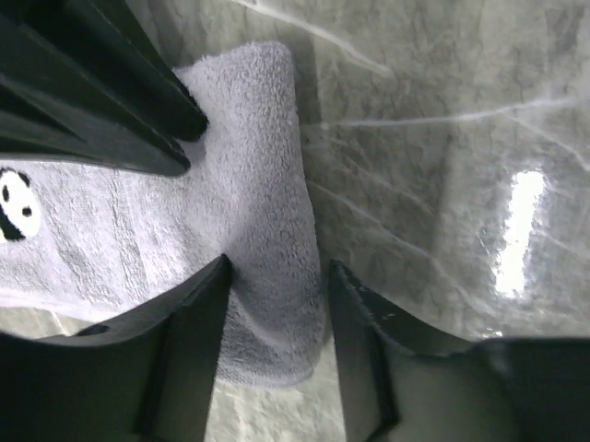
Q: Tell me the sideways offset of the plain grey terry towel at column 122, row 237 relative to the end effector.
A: left: 7.9 cm
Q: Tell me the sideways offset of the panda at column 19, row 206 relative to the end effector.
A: left: 14.6 cm
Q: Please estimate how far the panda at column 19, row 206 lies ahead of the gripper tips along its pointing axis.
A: approximately 4.9 cm
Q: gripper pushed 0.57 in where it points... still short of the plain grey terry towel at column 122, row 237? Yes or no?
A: yes
